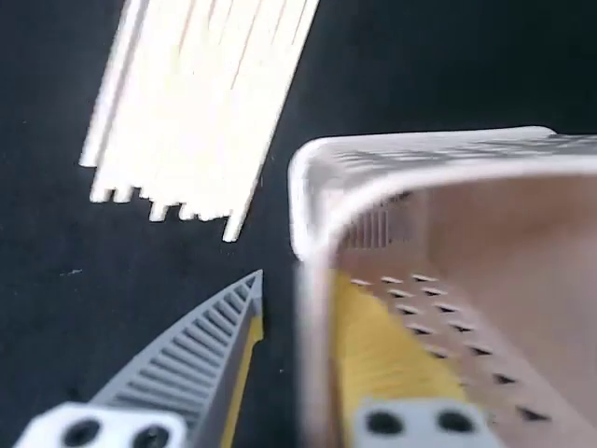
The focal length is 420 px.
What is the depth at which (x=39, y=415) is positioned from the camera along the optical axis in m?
0.259

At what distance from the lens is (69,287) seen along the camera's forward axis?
239 mm

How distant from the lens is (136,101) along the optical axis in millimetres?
216

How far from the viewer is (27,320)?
0.244 m

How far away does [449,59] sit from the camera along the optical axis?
216 millimetres

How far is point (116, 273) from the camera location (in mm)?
237

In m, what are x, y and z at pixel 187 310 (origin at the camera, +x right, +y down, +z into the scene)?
(-0.058, 0.052, 0.243)

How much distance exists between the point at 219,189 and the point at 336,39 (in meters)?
0.097

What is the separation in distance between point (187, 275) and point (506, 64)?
0.662 feet

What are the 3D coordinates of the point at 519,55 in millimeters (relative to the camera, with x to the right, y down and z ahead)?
(117, -83, 216)

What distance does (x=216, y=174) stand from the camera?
224mm

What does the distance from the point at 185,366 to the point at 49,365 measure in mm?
206

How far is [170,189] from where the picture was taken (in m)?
0.226

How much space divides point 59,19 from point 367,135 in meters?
0.164

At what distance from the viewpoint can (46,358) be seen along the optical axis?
0.250m

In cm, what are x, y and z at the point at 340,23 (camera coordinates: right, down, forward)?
(2.6, -9.6, 21.0)

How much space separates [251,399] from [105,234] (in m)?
0.130

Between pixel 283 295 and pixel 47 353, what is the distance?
0.469ft
